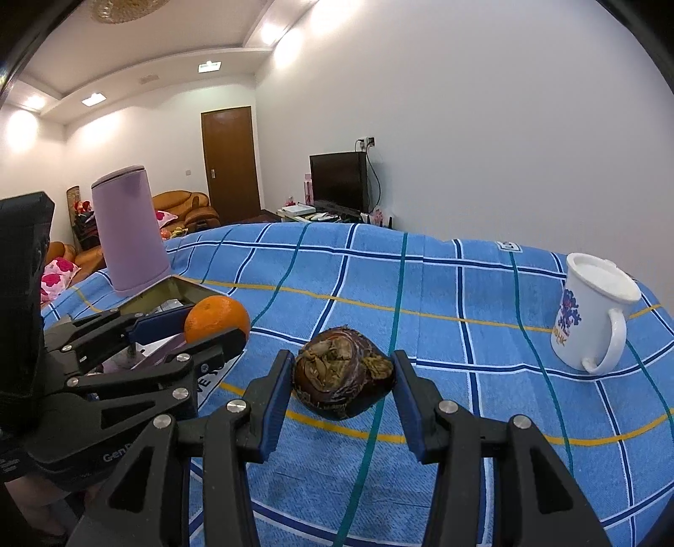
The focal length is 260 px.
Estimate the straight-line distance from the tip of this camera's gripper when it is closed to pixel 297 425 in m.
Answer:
0.08

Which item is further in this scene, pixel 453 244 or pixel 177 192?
pixel 177 192

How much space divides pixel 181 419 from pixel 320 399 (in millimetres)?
57

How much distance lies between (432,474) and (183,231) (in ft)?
11.21

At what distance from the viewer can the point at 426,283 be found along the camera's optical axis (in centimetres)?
30.9

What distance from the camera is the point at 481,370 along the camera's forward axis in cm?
19.7

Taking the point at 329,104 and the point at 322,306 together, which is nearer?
the point at 322,306

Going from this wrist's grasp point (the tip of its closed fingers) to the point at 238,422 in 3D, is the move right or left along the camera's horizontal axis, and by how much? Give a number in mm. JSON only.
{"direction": "left", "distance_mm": 33}

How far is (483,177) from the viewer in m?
1.05

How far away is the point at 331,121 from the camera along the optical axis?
75.68 inches

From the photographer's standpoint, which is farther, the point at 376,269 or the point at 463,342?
the point at 376,269

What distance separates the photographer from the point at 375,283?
0.33 m

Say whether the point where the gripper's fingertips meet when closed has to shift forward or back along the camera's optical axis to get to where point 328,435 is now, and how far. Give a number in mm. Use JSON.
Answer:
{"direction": "forward", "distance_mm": 32}

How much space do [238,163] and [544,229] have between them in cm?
430.1

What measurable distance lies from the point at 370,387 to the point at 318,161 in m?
2.23

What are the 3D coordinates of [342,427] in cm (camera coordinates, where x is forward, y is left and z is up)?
(16.7, -0.1, -9.9)

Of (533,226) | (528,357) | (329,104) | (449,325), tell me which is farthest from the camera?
(329,104)

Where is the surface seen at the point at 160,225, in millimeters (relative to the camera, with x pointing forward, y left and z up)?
(2707, 2349, 845)

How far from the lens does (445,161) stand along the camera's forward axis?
1.20 meters

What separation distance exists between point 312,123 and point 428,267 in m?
2.50

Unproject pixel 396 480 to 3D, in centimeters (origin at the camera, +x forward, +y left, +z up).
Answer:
(12.6, -3.4, -11.8)

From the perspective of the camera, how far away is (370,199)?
183.2 centimetres

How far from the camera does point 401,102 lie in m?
1.26

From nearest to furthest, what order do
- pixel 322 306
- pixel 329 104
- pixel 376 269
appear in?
1. pixel 322 306
2. pixel 376 269
3. pixel 329 104

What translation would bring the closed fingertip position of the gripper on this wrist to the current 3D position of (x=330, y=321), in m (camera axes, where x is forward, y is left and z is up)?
(0.148, 0.012, 0.002)

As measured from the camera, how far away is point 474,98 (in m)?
0.88

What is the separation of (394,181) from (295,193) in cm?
172.3
